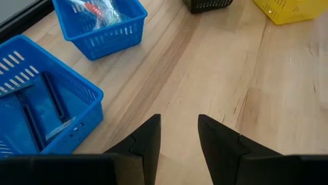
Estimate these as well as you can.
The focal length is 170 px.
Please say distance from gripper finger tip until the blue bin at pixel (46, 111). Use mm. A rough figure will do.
That's about 195 mm.
